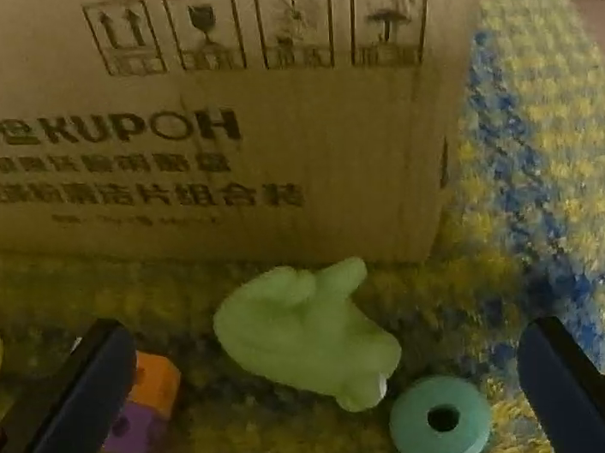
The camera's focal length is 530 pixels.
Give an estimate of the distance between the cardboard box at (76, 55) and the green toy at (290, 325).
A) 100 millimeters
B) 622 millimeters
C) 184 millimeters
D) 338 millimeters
A
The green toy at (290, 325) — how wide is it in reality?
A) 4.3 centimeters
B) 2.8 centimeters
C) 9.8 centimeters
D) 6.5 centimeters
A
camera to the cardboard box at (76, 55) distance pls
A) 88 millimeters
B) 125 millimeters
B
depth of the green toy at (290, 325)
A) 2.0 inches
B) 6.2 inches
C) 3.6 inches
B
